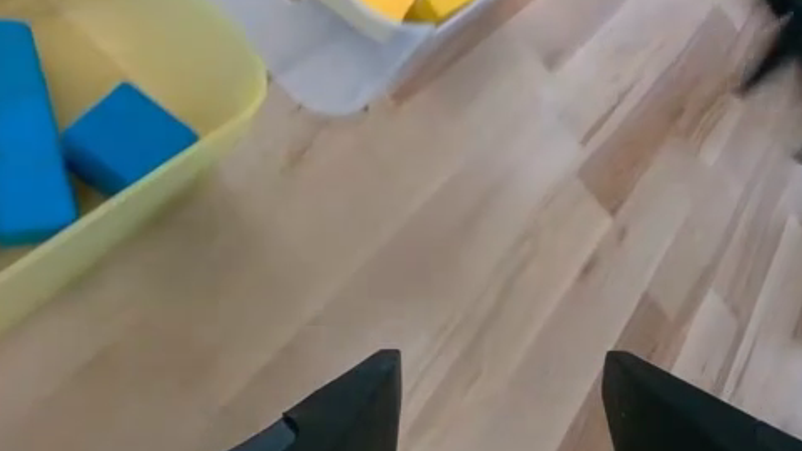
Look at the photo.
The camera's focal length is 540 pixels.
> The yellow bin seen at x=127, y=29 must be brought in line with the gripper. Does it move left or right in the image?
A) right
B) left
A
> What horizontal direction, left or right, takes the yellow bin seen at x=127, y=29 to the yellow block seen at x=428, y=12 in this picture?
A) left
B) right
B
